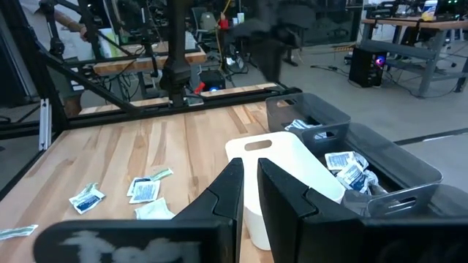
(1) Does a push to the left in the image carry the dark computer tower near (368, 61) away from or toward the blue-printed packet near (86, 200)?
Solution: toward
(2) Going from the top of the image toward the bottom, which do you get to later: the blue-printed packet near (86, 200) or the dark computer tower?
Solution: the blue-printed packet
(3) After rotating the image 360 degrees, does the blue-printed packet near (86, 200) appear to the left of the dark computer tower?
Solution: yes
